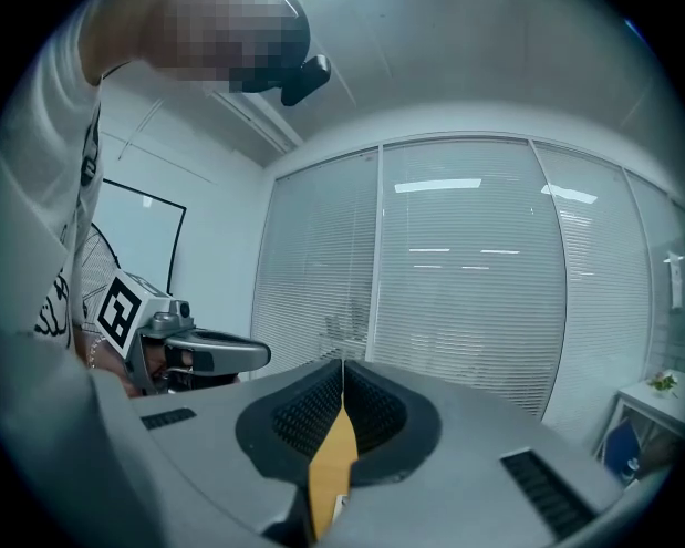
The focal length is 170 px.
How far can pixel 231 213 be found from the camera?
1369 millimetres

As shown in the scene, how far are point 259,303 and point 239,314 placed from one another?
0.232m

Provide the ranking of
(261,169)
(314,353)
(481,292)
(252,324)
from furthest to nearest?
(261,169), (252,324), (314,353), (481,292)

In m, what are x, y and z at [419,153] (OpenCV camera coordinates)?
(0.560, -0.872, 0.996)

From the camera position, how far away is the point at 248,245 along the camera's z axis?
4.952ft

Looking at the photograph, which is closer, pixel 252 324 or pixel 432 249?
pixel 432 249

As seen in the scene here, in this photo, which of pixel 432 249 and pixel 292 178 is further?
pixel 292 178

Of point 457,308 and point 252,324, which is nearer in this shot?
point 457,308

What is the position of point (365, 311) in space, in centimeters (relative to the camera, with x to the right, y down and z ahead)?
(14.2, 22.9, 99.8)

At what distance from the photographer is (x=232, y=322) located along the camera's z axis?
131.5cm

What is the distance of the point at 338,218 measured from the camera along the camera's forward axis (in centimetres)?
118.4

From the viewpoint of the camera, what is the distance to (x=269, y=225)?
150.1 cm

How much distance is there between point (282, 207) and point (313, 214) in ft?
1.315

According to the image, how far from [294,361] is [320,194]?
4.391ft

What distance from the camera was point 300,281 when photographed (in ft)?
4.084

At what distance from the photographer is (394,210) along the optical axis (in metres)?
1.011

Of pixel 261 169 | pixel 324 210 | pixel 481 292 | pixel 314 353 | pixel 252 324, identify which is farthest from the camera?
pixel 261 169

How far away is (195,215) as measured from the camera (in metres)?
1.100

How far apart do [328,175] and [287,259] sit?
79.4 cm

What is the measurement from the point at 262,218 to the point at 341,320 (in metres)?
1.232

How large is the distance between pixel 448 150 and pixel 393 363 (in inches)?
57.51

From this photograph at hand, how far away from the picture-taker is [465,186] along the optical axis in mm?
833

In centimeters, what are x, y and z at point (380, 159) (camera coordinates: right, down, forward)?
(28.6, -86.5, 111.4)
